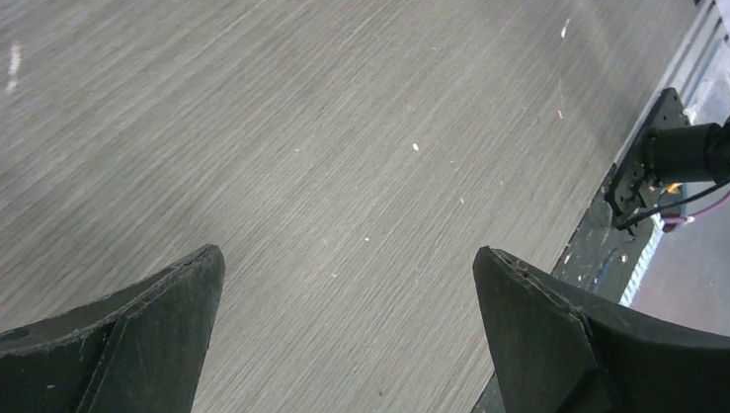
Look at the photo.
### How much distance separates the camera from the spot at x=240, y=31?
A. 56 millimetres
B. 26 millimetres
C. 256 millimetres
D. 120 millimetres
C

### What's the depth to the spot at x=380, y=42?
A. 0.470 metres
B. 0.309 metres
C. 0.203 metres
B

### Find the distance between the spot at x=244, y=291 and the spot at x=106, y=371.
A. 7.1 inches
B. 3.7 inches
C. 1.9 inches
A

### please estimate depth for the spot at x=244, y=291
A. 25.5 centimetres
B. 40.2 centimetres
A

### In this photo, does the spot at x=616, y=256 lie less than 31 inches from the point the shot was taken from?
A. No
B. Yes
B

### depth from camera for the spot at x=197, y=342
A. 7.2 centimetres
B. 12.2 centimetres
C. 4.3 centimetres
B

